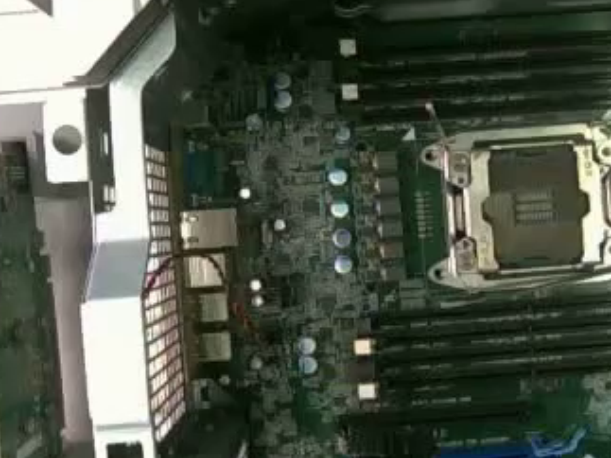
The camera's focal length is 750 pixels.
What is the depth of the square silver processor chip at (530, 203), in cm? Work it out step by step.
True span ≈ 7.4 cm
Edges: (525, 127), (536, 282)
Span in pixels = sqrt((536 - 525)^2 + (282 - 127)^2) = 155 px
Depth = focal length * true span / span in pixels = 750 * 7.4 / 155 = 35.8 cm
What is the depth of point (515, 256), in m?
0.35
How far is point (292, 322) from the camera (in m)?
0.35
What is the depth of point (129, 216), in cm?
21.9
